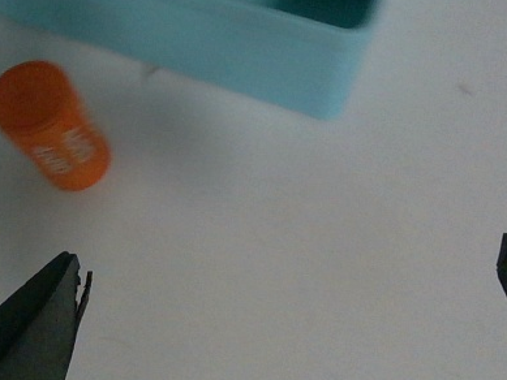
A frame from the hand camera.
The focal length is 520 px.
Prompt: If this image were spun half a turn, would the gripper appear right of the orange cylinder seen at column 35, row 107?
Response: No

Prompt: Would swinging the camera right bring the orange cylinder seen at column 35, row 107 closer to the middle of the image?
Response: No

